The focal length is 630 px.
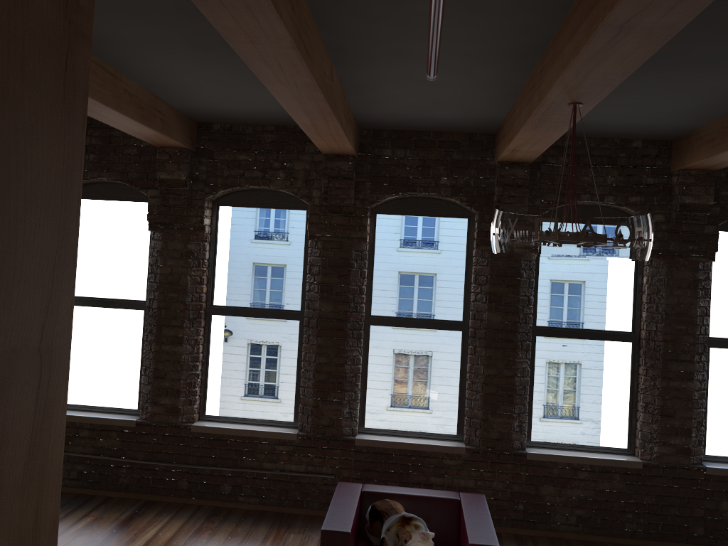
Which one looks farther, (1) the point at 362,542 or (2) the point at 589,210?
(1) the point at 362,542

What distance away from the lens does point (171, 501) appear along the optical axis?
5.57 metres

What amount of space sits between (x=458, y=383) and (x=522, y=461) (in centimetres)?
83

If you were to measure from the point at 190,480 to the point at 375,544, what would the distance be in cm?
219

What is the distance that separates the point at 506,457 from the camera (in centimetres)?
537

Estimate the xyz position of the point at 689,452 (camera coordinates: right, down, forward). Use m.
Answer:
(2.71, 1.74, 5.24)

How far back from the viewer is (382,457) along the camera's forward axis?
5.46 metres

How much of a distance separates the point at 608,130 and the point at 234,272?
346 cm

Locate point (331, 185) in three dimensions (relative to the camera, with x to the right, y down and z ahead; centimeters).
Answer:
(-28, -49, 536)

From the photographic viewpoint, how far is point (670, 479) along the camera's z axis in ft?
17.3

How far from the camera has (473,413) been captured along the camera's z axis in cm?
544

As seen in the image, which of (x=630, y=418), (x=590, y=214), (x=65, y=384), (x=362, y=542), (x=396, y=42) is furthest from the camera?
(x=630, y=418)

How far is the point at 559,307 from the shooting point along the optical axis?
5.56 meters

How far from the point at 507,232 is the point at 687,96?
181 cm

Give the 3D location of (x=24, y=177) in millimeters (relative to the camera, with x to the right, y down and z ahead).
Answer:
(-485, -95, 899)

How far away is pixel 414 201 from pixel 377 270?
71cm

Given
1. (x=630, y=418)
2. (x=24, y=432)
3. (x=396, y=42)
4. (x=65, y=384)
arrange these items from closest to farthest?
(x=24, y=432), (x=65, y=384), (x=396, y=42), (x=630, y=418)

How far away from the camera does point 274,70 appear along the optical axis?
3.04 metres

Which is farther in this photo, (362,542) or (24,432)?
(362,542)

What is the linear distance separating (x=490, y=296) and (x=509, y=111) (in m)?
1.64

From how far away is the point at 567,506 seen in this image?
17.4 feet

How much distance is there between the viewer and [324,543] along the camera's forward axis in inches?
150

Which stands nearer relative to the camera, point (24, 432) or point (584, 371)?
point (24, 432)
